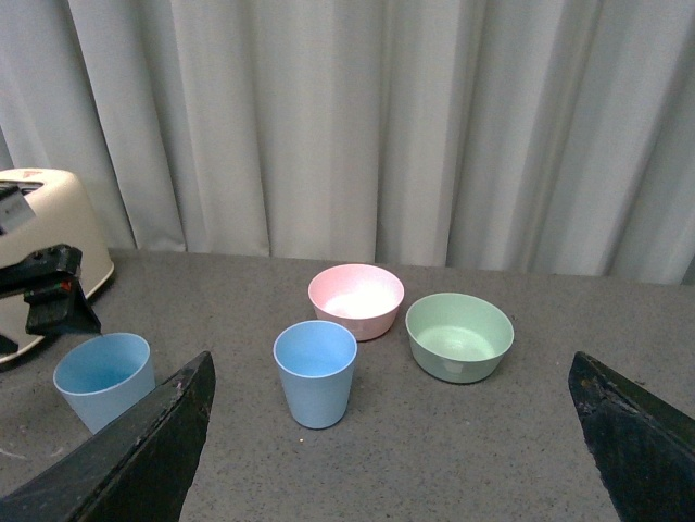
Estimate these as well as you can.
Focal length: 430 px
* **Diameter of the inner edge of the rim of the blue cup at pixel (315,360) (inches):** 2.8 in
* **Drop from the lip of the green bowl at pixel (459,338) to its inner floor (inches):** 1.8 in
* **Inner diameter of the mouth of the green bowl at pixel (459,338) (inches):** 4.5 in
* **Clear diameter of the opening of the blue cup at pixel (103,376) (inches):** 2.8 in
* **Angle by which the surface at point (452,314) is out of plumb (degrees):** 20 deg
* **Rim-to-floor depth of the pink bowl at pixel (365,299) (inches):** 1.7 in
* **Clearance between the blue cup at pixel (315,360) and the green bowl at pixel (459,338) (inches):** 2.9 in
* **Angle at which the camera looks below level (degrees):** 30 deg
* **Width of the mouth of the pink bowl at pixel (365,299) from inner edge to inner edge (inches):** 4.5 in
